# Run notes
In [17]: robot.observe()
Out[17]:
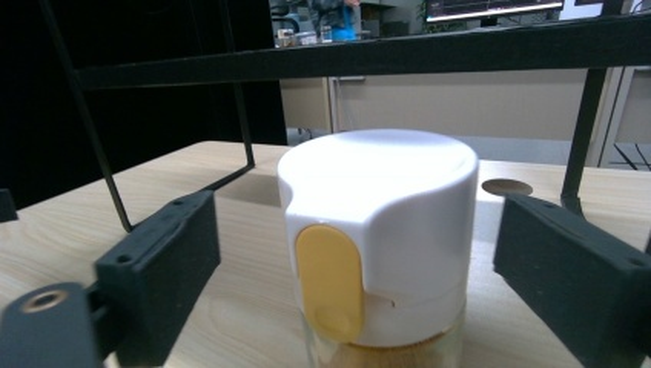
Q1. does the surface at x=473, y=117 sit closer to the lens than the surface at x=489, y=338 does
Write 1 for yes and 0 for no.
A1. 0

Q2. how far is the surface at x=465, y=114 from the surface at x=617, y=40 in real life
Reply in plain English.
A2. From the surface at x=617, y=40 to the surface at x=465, y=114 it is 1.27 meters.

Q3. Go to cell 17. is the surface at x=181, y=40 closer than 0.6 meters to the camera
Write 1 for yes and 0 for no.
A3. 0

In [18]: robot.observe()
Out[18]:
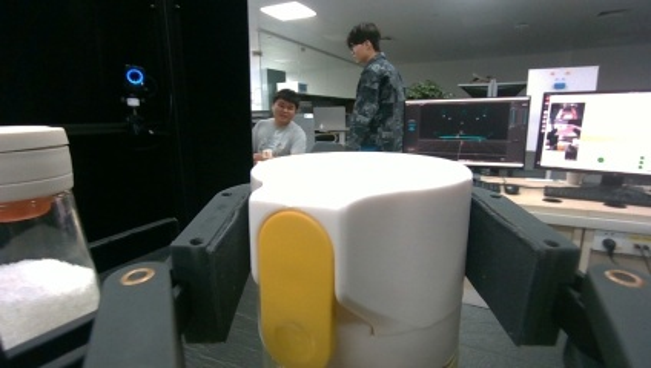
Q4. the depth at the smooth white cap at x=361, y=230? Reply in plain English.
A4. The photo places the smooth white cap at x=361, y=230 at a depth of 0.06 meters.

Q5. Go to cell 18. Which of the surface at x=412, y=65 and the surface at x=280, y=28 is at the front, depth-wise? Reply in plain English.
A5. Comparing how far the surface at x=412, y=65 and the surface at x=280, y=28 are from the camera, the nearer is the surface at x=280, y=28.

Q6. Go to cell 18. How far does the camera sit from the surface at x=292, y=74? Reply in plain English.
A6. The surface at x=292, y=74 sits 5.11 meters from the camera.

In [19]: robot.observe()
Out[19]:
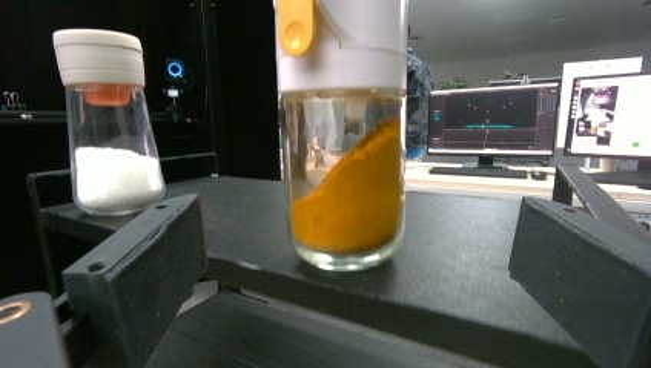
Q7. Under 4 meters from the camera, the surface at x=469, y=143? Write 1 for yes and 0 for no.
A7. 1

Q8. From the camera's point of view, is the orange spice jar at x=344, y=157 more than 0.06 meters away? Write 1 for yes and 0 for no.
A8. 1

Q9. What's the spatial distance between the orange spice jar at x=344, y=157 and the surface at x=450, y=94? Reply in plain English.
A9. The estimated distance from the surface at x=450, y=94 to the orange spice jar at x=344, y=157 is 1.73 meters.

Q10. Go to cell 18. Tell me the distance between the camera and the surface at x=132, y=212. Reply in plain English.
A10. Seen from the camera, the surface at x=132, y=212 lies at a depth of 1.26 meters.

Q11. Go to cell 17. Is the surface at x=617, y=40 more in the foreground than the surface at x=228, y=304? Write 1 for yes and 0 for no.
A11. 1

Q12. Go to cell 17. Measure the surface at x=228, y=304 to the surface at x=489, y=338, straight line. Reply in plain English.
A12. The Euclidean distance from the surface at x=228, y=304 to the surface at x=489, y=338 measures 0.14 meters.

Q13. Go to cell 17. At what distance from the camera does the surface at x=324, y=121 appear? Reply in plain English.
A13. The surface at x=324, y=121 lies at roughly 1.53 meters from the camera.

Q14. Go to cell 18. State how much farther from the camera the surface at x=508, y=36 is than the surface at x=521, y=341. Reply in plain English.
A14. How much farther the surface at x=508, y=36 is than the surface at x=521, y=341 from the camera: 4.81 meters.

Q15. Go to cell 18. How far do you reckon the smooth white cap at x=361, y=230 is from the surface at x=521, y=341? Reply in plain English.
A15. The actual distance between the smooth white cap at x=361, y=230 and the surface at x=521, y=341 is close to 0.04 meters.

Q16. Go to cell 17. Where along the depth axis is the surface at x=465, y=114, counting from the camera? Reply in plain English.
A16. The distance from the camera to the surface at x=465, y=114 is 1.26 meters.

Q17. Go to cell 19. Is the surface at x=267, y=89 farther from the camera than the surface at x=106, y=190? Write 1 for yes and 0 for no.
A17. 1

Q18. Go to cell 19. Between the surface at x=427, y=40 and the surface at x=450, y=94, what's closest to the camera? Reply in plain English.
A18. Checking the surface at x=427, y=40 against the surface at x=450, y=94, the one with less depth is the surface at x=450, y=94.

